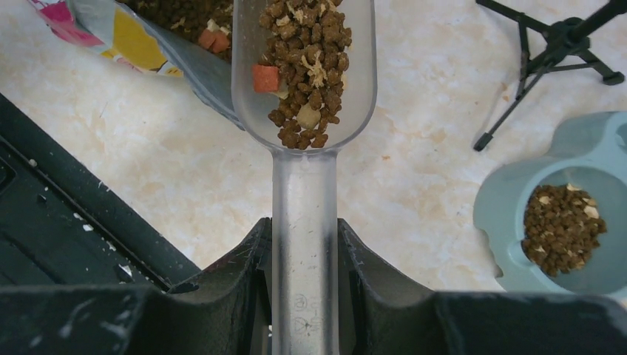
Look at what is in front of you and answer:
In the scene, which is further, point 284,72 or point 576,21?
point 576,21

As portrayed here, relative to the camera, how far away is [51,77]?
360 mm

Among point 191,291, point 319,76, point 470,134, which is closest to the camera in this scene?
point 191,291

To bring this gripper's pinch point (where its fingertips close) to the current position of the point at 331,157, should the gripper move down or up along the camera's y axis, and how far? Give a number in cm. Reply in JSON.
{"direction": "up", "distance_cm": 2.9}

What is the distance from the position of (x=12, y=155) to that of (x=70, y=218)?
0.322ft

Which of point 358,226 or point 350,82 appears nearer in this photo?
point 350,82

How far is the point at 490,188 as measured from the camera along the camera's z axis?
0.34m

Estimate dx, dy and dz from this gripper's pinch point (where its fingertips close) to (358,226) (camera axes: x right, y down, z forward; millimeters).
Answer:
(52, 30, 194)

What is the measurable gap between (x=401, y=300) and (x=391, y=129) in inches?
12.46

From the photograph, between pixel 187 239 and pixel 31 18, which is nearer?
pixel 187 239

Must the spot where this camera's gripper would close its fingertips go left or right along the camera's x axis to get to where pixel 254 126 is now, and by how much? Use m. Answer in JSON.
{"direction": "left", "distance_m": 0.018}

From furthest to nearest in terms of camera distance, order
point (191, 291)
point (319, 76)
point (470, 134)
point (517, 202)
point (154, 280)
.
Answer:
point (470, 134)
point (154, 280)
point (517, 202)
point (319, 76)
point (191, 291)

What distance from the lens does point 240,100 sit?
120 mm

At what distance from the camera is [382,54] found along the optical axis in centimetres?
37.3

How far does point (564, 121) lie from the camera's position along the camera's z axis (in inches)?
14.29

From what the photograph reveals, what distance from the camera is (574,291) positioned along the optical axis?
1.005 feet

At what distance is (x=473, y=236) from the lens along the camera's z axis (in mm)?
345

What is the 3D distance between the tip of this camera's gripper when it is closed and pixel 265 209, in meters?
0.20

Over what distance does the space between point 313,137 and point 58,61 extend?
0.40 metres

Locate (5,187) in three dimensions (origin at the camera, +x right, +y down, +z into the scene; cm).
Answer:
(-32.9, 0.8, 33.8)

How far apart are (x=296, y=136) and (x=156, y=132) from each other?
292 mm

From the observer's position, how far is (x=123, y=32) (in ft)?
0.67

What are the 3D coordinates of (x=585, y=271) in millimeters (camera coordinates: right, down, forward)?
(282, 95, 328)

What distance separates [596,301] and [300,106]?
99 millimetres

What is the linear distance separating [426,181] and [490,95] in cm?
13.0

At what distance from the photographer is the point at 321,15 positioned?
11.6 centimetres

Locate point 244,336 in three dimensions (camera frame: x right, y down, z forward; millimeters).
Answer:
(-14, 32, 65)
